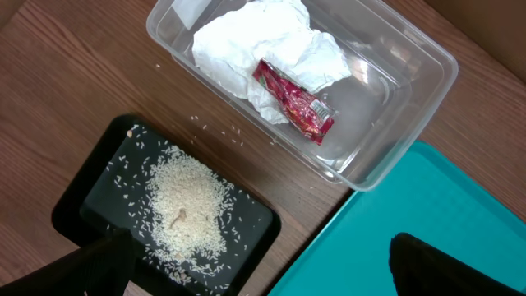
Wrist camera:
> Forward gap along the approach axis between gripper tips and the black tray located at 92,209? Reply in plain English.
The along-axis distance from the fingertips to the black tray located at 92,209 works out to 0.242 metres.
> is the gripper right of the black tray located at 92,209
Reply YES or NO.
YES
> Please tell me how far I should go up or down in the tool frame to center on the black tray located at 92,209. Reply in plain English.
For the arm to point straight at the black tray located at 92,209, its up/down shift in the gripper's own frame is 0.180 metres down.
